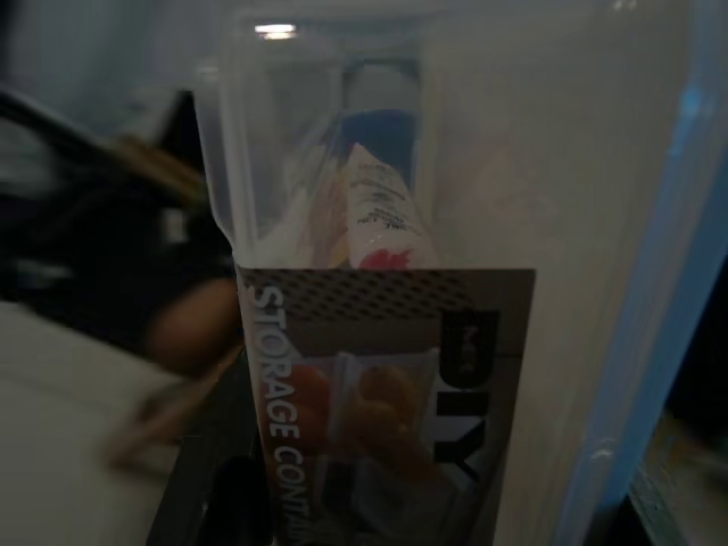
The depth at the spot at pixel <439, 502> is 61 millimetres.
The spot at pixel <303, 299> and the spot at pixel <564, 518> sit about 49 millimetres from each other.
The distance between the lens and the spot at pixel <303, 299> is 56 millimetres.
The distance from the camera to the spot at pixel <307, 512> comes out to 62 millimetres.
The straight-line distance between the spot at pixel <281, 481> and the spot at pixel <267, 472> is 2 millimetres.
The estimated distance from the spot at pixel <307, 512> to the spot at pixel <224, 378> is 22 millimetres.
